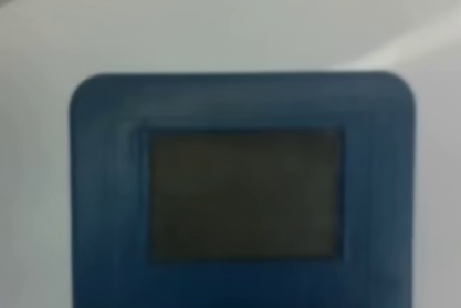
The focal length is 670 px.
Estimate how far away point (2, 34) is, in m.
0.315
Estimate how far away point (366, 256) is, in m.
0.102
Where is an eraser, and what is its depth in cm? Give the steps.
Pixel: (240, 232)
Opposite edges: (73, 279), (410, 279)
Apparent span = 410 - 73 = 337 px
Physical span ≈ 5.1 cm
Depth = focal length · physical span / apparent span = 670 · 5.1 / 337 = 10.1 cm
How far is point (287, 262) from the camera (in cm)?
10.2
